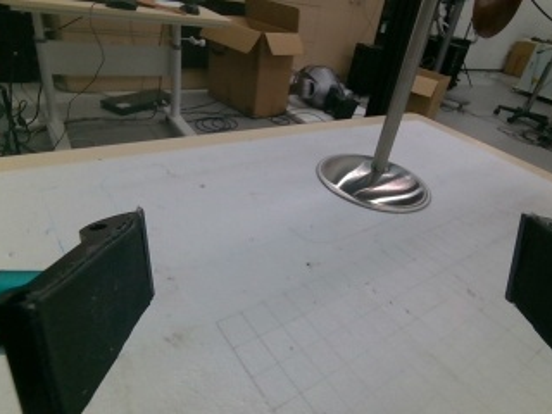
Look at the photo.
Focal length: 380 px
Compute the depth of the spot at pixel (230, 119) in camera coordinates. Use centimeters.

232

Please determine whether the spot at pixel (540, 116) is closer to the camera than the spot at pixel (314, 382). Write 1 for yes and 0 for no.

0

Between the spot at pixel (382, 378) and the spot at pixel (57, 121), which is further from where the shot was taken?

spot at pixel (57, 121)

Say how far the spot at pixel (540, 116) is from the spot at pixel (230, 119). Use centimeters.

284

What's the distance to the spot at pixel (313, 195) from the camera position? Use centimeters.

43

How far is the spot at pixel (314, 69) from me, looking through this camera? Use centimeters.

264

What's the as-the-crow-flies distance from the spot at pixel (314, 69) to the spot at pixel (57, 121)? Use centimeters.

165

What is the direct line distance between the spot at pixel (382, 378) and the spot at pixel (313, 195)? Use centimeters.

23

